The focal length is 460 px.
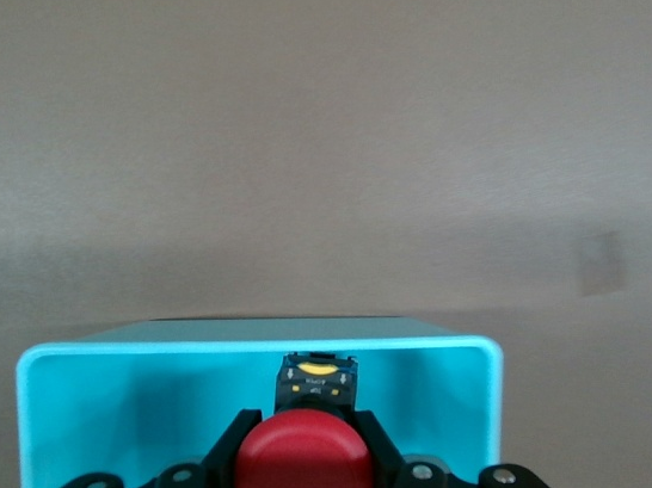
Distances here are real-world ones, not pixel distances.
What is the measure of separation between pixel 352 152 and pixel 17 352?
16.6cm

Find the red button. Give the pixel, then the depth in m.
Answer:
(305, 482), 0.117 m

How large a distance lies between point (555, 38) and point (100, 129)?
0.673ft

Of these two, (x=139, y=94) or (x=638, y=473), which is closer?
(x=139, y=94)

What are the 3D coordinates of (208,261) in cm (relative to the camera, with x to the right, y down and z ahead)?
(-5.0, 0.8, 20.0)

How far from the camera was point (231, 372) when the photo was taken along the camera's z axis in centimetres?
20.1

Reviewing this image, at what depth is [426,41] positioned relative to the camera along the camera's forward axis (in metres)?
0.206

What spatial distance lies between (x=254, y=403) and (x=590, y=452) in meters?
0.164

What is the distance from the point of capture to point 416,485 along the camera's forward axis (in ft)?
0.350

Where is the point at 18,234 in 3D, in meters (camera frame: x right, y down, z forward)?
(-0.128, -0.004, 0.194)

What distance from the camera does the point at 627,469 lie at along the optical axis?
21.9cm

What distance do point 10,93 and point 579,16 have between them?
0.250 m

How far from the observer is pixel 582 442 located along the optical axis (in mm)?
217

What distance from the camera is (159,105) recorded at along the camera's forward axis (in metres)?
0.198

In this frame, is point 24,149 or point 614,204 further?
point 614,204

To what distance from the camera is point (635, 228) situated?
8.52 inches

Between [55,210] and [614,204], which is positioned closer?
[55,210]

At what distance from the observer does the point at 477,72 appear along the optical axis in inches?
8.21
